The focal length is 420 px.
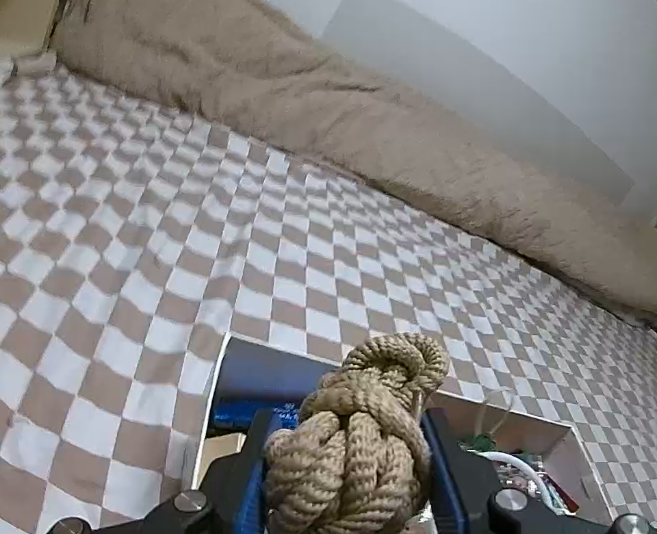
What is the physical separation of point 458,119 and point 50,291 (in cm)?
96.9

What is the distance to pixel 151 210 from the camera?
467 millimetres

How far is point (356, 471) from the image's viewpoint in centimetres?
8.5

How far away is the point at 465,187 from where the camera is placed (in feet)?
2.903

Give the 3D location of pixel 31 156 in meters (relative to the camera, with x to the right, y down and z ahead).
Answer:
(-0.374, -0.150, 0.423)

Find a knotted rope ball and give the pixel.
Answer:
[351, 461]

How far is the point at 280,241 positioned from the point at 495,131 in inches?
34.93

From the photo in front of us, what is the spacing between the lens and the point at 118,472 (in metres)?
0.231

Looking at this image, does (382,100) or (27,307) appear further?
(382,100)

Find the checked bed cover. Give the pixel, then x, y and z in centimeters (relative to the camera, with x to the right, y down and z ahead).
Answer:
(43, 256), at (-27.1, -1.8, 33.5)

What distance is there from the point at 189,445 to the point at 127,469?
5.3 cm

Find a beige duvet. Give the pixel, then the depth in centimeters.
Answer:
(351, 105), 85.5 centimeters

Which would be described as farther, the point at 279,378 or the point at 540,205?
the point at 540,205

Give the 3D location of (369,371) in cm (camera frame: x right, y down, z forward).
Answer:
(1.2, 3.1, 12.1)

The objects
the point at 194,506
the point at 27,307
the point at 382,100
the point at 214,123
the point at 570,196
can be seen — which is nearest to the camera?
the point at 194,506

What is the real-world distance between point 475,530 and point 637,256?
4.363 feet

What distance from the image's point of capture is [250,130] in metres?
0.783

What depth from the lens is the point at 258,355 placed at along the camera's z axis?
0.783ft

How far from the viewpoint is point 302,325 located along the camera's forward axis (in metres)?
0.439

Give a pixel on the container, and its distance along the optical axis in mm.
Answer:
[556,430], 305 mm

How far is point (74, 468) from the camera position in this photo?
0.707ft
